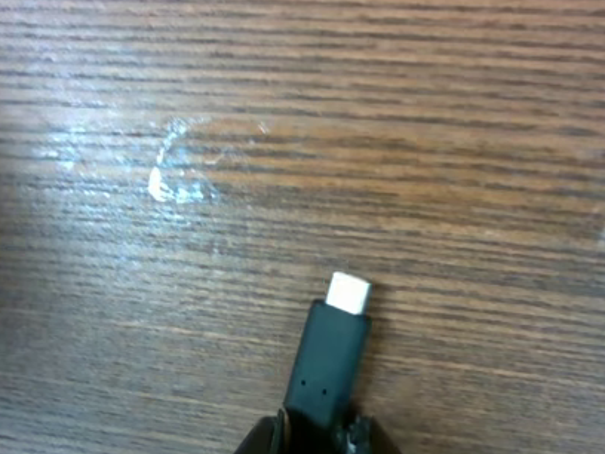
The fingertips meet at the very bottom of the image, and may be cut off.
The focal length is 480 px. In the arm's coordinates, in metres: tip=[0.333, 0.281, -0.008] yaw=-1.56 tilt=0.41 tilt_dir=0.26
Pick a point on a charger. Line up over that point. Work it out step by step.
Charger: pixel (331, 352)
Going straight down, the gripper lands at: (319, 440)
Gap right in the picture ≈ 0.002 m
Gap up in the picture ≈ 0.018 m
Picture right, in the arm's axes = (cos(yaw), sin(yaw)) = (cos(-1.56), sin(-1.56)) = (0.011, -1.000)
Picture up, in the arm's axes = (-sin(yaw), cos(yaw)) = (1.000, 0.011)
Move = gap right × picture right + gap up × picture up = 0.002 × (0.011, -1.000) + 0.018 × (1.000, 0.011) = (0.018, -0.002) m
Goal = tip + move = (0.333, 0.281) + (0.018, -0.002) = (0.351, 0.279) m
Distance to move = √(0.018² + (-0.002)²) = 0.018 m
Already lined up (within 0.02 m)? 0.018 < 0.02, so yes
